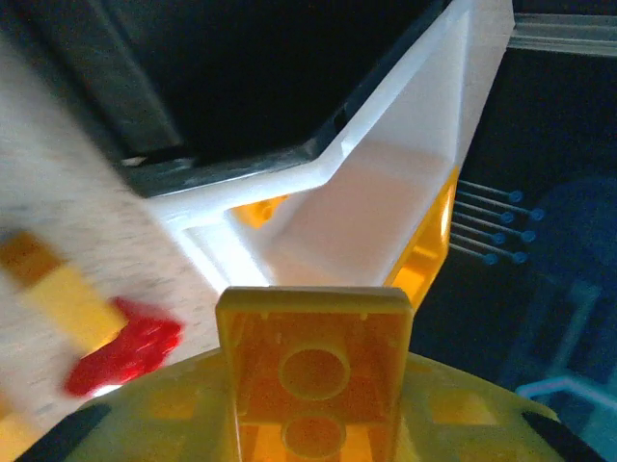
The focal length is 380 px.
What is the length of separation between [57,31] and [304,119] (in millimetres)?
70

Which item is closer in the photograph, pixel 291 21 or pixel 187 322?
pixel 291 21

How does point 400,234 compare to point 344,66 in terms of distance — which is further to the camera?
point 400,234

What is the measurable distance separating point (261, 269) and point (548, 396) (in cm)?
60.9

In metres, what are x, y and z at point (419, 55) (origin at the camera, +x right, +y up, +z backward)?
(0.047, 0.074, -0.158)

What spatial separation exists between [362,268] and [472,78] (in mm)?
400

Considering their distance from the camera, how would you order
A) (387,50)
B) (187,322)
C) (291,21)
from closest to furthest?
1. (387,50)
2. (291,21)
3. (187,322)

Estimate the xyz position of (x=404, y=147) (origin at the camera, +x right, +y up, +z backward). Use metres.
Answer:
(0.070, 0.060, -0.273)

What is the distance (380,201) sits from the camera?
25.0cm

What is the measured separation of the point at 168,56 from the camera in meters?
0.148

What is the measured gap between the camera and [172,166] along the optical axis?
12.0 cm

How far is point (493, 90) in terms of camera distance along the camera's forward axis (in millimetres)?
630

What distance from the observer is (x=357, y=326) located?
0.070 meters

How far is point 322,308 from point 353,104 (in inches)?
3.40

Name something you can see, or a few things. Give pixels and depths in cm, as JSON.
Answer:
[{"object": "yellow-orange plastic brick", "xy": [312, 372], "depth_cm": 7.5}]

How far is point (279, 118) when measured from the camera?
127 mm

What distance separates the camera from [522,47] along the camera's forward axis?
59.9 centimetres

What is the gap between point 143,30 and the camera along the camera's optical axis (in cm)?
13.8
